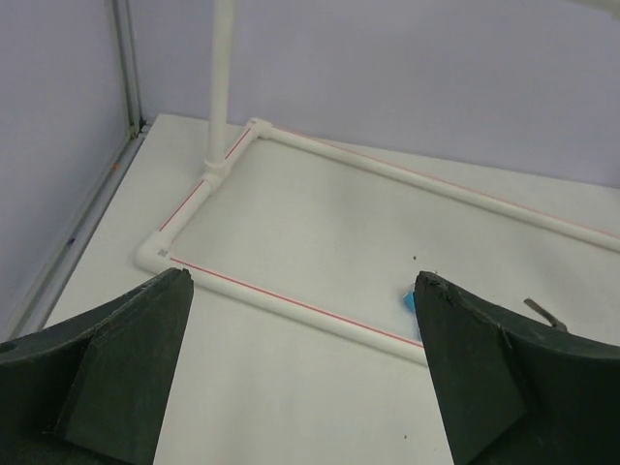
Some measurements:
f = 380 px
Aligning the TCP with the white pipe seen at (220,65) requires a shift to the left.
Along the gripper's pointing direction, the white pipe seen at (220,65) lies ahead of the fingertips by 41 cm.
